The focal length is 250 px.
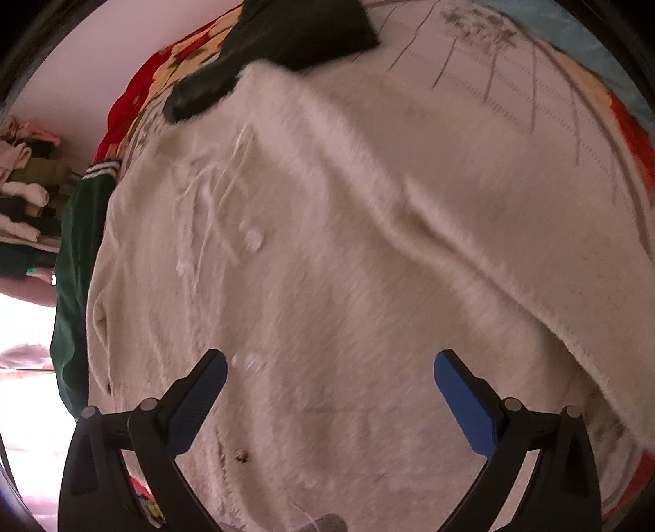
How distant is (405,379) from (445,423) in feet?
0.147

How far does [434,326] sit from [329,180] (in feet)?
0.441

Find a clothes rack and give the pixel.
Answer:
(24,191)

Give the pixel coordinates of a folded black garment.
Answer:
[278,45]

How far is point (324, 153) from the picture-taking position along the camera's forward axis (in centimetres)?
19.1

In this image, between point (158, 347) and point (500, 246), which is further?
point (158, 347)

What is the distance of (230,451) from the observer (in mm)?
182

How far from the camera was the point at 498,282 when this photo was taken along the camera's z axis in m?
0.140

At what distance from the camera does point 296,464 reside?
16.4cm

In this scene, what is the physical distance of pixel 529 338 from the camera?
0.126 metres

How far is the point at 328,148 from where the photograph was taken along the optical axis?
188 millimetres

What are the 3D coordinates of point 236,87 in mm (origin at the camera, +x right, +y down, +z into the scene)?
(-127, -251, 238)

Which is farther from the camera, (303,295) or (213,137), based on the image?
(213,137)

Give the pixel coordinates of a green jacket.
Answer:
(73, 262)

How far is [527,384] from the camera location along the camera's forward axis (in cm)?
12.1

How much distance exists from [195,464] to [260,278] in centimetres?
22.8

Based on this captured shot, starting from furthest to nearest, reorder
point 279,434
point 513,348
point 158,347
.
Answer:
point 158,347 → point 279,434 → point 513,348

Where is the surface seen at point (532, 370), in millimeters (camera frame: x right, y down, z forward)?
(135, 62, 122)

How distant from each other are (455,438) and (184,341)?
0.255 meters

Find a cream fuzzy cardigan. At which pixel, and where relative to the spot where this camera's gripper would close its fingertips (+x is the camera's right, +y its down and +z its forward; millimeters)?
(311, 262), offset (-16, -48, 56)

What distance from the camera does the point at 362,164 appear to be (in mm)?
179
